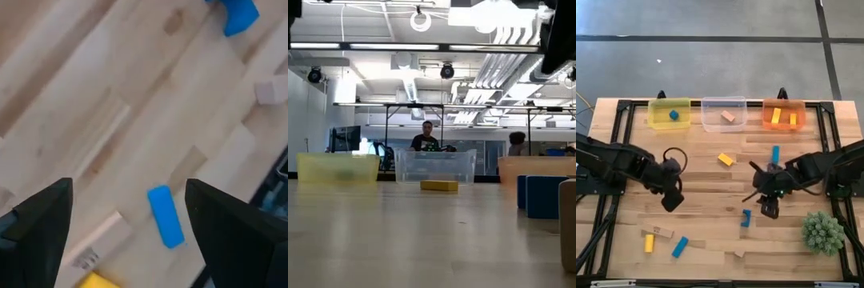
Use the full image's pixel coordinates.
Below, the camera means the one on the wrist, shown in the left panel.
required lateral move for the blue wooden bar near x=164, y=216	right
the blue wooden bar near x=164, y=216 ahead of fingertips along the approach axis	172 mm
